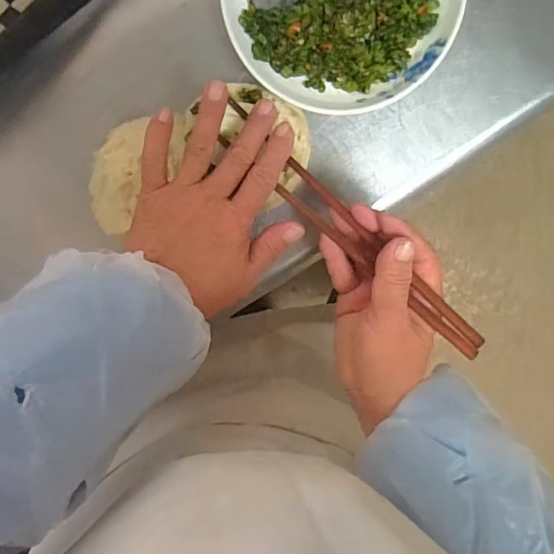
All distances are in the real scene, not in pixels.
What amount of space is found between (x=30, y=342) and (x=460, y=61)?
0.363m

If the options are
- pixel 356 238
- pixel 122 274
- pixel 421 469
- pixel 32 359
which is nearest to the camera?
pixel 32 359

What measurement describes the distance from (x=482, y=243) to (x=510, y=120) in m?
0.872

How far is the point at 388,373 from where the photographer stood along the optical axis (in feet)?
1.041

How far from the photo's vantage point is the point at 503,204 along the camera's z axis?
3.824 feet

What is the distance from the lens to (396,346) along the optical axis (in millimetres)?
314

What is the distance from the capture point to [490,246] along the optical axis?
3.916ft

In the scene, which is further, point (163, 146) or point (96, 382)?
point (163, 146)

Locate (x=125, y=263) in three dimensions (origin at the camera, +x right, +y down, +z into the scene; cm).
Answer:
(-8.6, -0.8, 27.5)

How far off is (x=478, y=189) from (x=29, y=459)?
114.1 cm

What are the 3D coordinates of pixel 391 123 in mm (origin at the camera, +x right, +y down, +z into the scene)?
(94, -127, 388)

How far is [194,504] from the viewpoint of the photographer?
0.212 meters

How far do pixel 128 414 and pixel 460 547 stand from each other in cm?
20.5

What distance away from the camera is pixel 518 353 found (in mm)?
1218

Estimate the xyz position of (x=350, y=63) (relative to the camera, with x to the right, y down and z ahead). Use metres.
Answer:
(0.057, -0.166, 0.360)

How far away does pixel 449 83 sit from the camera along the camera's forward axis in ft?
1.240

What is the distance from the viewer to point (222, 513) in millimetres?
202

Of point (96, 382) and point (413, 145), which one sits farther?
point (413, 145)

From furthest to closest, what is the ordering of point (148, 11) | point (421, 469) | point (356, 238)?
point (148, 11), point (356, 238), point (421, 469)

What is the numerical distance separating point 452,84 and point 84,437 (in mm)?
358

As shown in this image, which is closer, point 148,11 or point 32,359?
point 32,359

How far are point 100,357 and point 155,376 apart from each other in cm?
3.5

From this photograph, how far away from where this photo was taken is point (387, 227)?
319 mm
